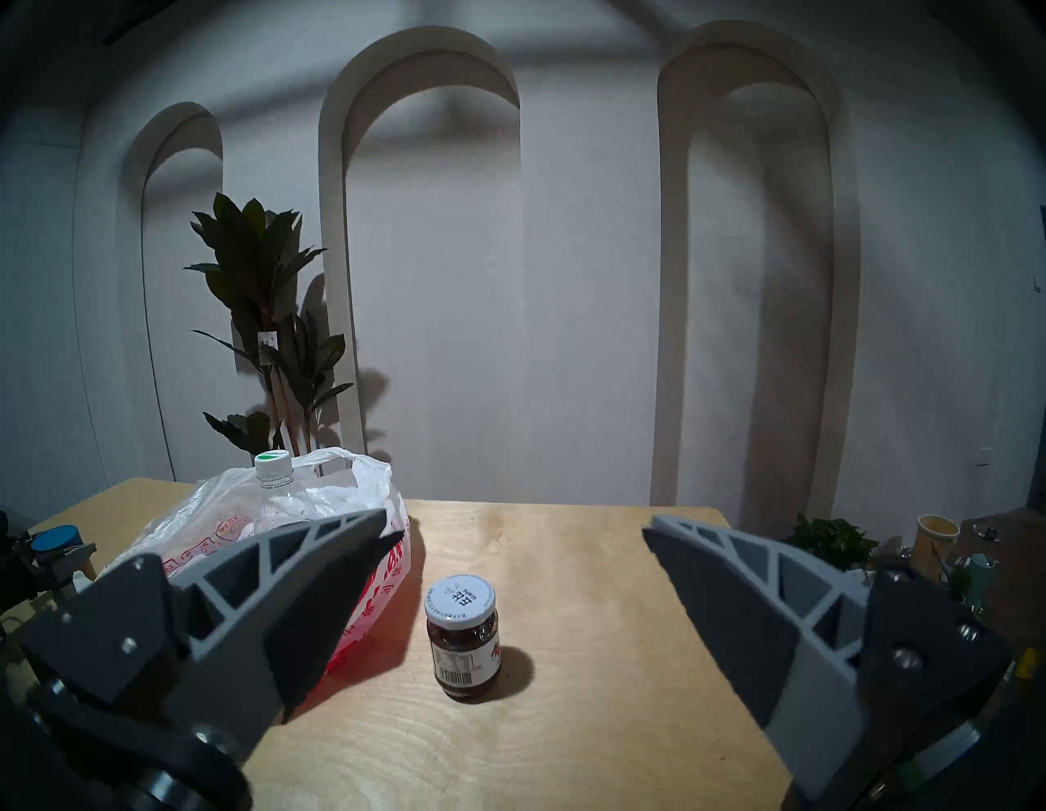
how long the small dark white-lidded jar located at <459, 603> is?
Roughly 99 mm at its longest.
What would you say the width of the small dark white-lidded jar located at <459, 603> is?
Something like 53 mm.
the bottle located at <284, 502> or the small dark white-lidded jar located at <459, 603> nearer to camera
That would be the small dark white-lidded jar.
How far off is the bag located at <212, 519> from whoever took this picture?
493 mm or so.
